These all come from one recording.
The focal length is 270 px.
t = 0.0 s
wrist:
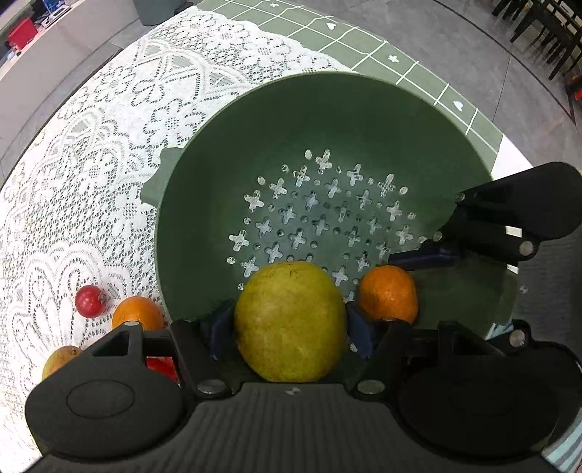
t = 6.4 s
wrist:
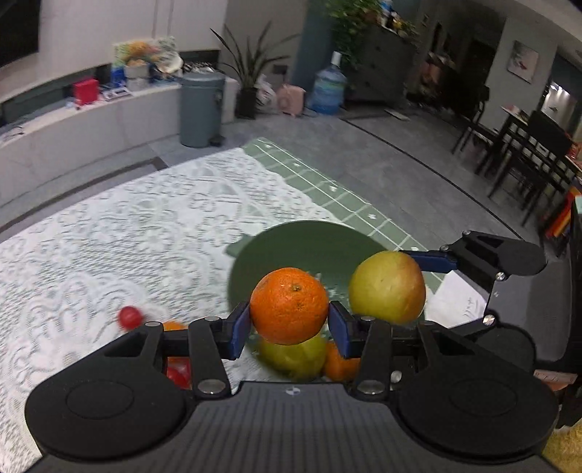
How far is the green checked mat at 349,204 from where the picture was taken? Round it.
About 50 cm.

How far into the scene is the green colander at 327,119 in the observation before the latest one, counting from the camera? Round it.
About 18 cm.

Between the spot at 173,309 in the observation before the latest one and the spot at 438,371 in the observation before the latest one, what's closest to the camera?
The spot at 438,371 in the observation before the latest one.

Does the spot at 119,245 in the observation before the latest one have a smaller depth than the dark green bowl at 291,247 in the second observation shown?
Yes.

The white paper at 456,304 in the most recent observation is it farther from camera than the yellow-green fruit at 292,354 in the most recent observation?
Yes.

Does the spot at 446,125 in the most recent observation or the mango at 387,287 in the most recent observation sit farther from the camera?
The spot at 446,125 in the most recent observation.

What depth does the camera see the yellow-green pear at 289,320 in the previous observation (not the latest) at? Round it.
About 13 cm.

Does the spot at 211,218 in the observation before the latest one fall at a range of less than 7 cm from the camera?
No.

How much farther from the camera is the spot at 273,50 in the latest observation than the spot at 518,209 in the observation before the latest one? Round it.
165 cm.

